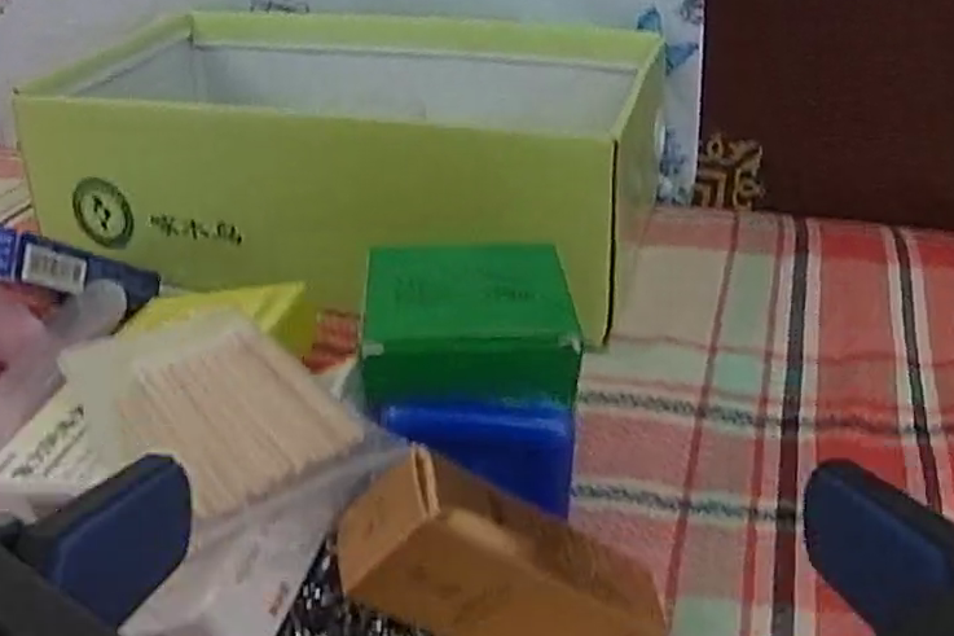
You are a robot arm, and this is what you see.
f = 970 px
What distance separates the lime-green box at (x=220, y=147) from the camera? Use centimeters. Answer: 38.2cm, roughly.
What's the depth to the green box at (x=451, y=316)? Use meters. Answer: Its depth is about 0.268m.
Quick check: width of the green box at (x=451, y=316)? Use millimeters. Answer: Around 59mm, I'd say.
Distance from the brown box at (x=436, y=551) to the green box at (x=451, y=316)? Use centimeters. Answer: ~8.1cm
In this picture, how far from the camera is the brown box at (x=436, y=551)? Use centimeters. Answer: Its depth is about 20.0cm.
